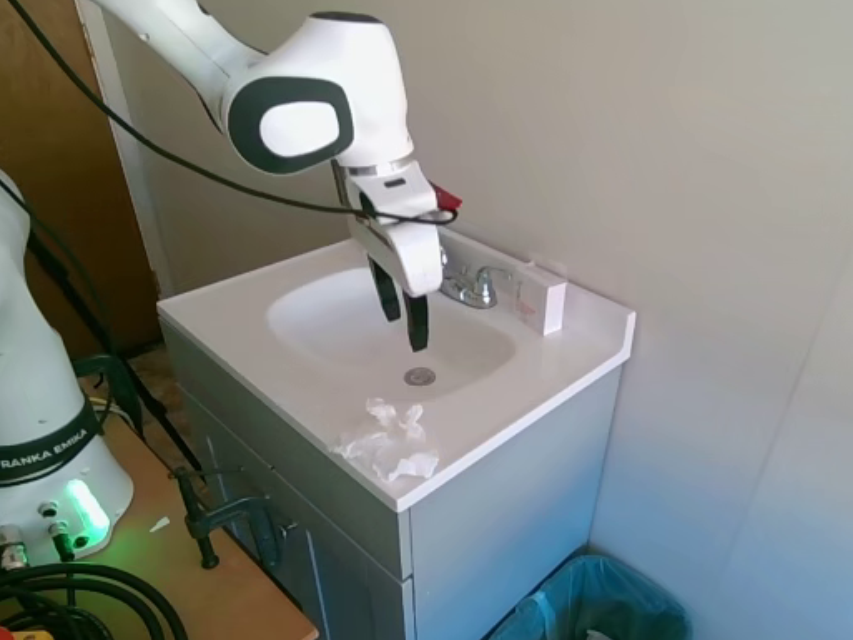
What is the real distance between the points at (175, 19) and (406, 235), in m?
0.284
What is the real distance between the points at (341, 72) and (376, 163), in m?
0.089
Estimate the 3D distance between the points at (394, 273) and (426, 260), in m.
0.053
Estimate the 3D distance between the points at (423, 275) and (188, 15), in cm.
31.9
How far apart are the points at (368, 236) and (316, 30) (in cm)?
22.3
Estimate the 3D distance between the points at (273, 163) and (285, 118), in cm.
4.3
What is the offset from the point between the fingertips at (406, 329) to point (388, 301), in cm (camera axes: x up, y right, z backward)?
3.7, -2.5, -1.5
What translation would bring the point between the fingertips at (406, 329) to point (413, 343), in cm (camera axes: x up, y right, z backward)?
-1.9, 1.3, 4.4
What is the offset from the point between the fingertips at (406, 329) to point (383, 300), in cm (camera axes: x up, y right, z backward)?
3.8, -3.1, -1.1
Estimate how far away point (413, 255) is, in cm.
65.2
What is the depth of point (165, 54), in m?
0.615
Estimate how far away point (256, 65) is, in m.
0.587
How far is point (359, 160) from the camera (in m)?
0.646
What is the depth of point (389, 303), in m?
0.824
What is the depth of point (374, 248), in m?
0.739
